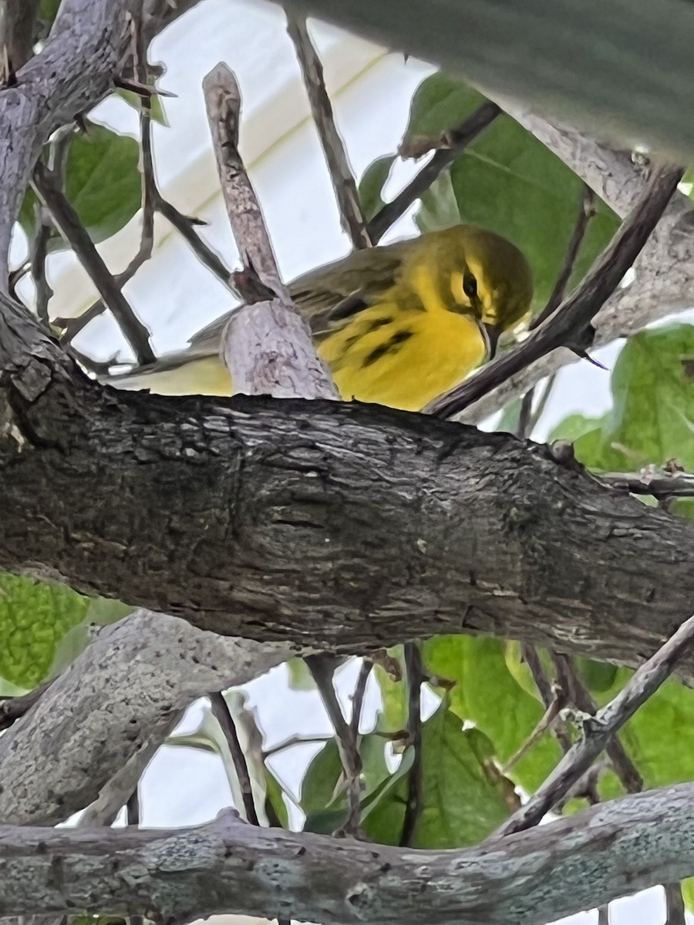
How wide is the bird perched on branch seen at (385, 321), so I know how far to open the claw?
About 4.4 centimeters
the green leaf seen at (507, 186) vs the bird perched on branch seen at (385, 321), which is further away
The bird perched on branch
